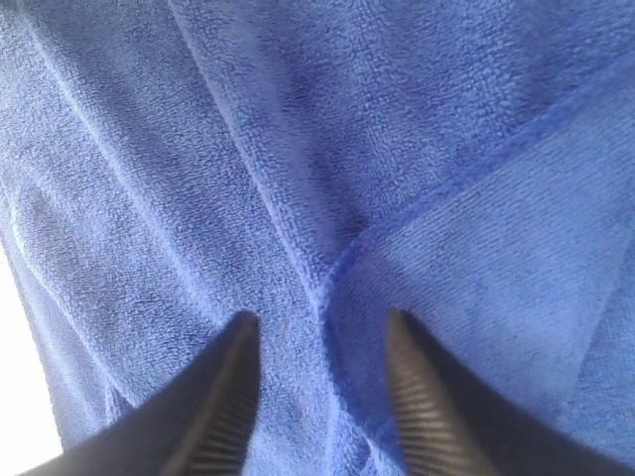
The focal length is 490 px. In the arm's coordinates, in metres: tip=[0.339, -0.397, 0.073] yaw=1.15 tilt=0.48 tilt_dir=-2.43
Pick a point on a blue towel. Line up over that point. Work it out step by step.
Blue towel: pixel (320, 164)
Where the gripper would land: (337, 331)
Offset right in the image ~ -0.012 m
Offset up in the image ~ 0.043 m
Image right, in the arm's axes = (cos(yaw), sin(yaw)) = (cos(1.15), sin(1.15)) = (0.408, 0.913)
Image up, in the arm's axes = (-sin(yaw), cos(yaw)) = (-0.913, 0.408)
Move = offset right * image right + offset up * image up = -0.012 * (0.408, 0.913) + 0.043 * (-0.913, 0.408) = (-0.044, 0.007) m
Target = tip + move = (0.339, -0.397) + (-0.044, 0.007) = (0.295, -0.390) m
Distance to move = sqrt((-0.044)**2 + 0.007**2) = 0.045 m
Lined up already (within 0.02 m)? 0.045 >= 0.02, so no
